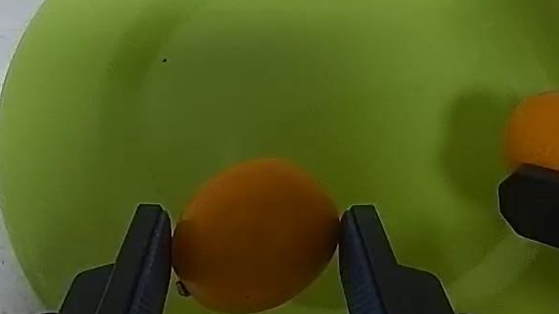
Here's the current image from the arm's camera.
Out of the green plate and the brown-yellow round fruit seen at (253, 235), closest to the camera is the brown-yellow round fruit.
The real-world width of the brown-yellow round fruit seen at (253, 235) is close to 3 centimetres.
